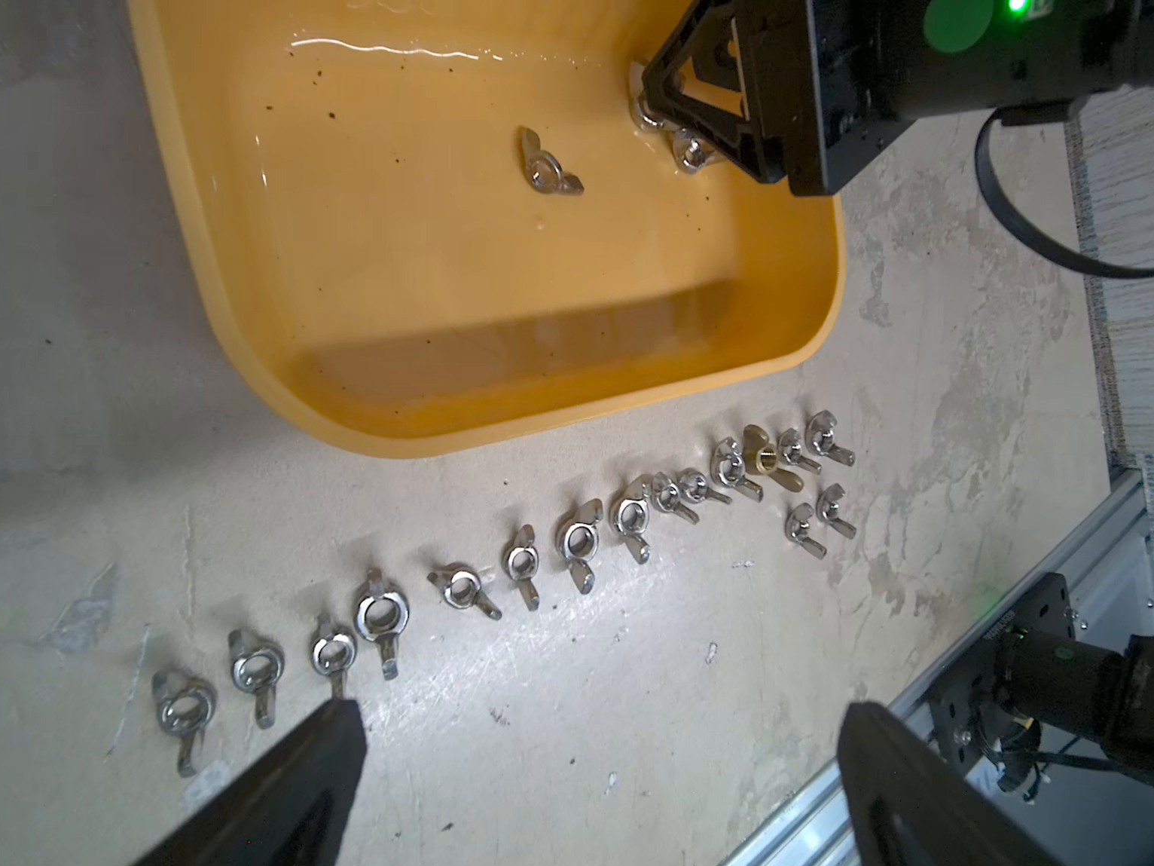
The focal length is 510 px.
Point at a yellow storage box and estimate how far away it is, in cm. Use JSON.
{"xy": [454, 376], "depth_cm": 21.3}
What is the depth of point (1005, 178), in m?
0.420
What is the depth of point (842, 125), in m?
0.149
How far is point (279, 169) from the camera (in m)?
0.186
